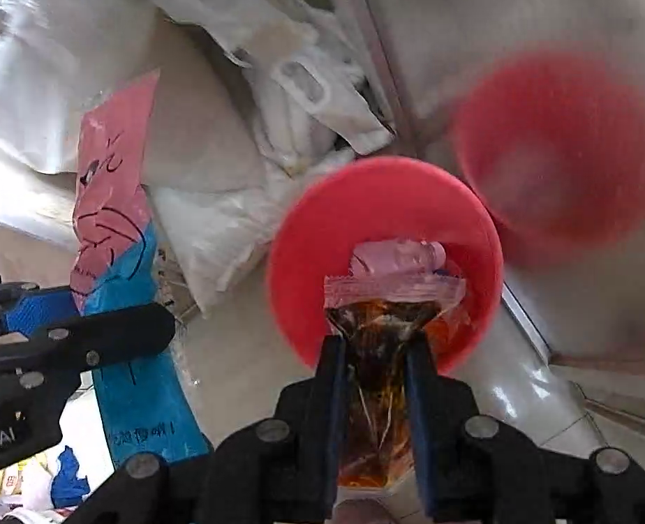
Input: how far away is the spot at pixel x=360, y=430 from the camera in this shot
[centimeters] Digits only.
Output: 11
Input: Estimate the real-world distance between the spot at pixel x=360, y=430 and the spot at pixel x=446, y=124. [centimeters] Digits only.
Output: 25
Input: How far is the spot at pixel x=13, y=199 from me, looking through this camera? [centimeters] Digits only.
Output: 31
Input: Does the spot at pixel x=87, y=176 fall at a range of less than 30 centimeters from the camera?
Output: Yes
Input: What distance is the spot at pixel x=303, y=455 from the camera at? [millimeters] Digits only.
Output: 76
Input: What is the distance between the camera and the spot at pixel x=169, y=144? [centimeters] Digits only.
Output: 41
